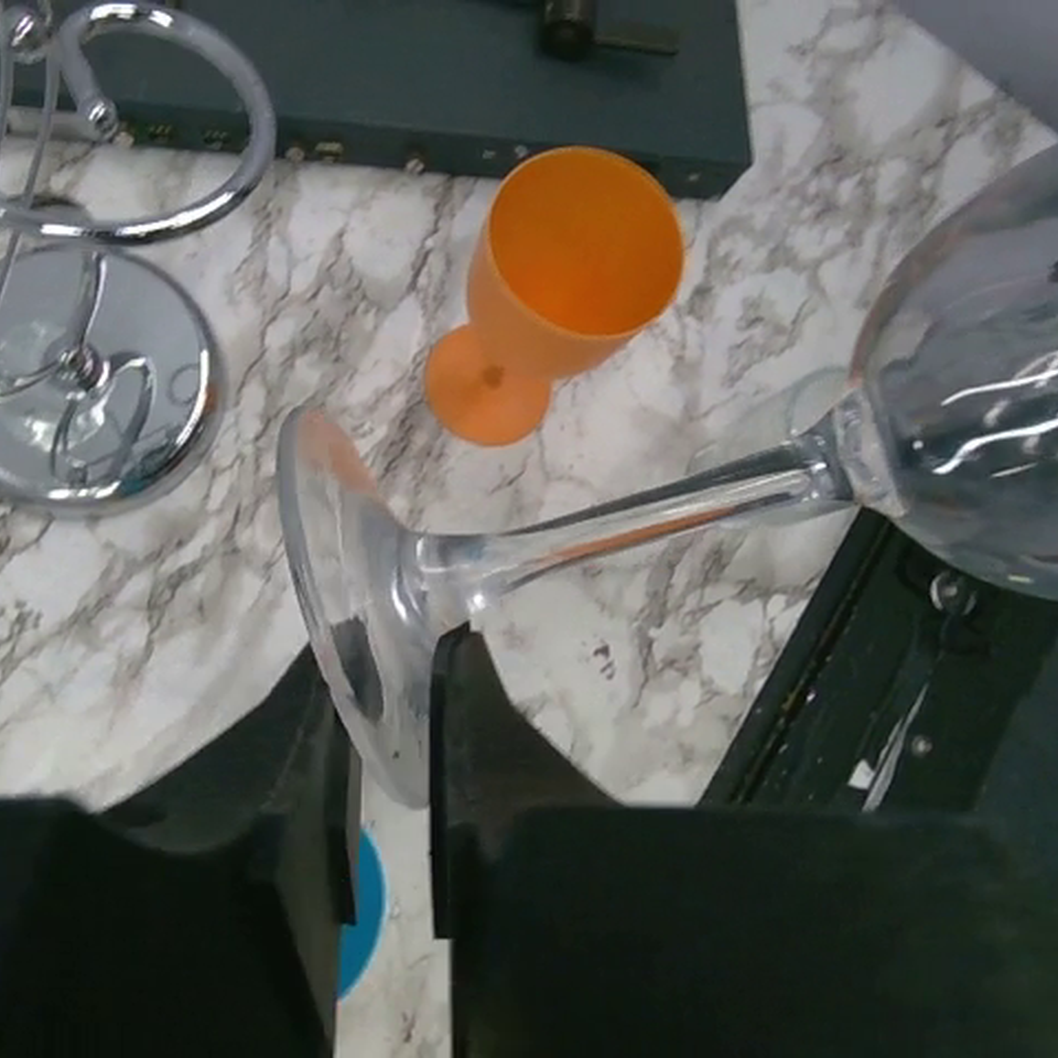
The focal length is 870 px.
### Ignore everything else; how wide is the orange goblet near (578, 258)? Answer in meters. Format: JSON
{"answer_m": 0.074}

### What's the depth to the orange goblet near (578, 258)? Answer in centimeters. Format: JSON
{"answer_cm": 39.9}

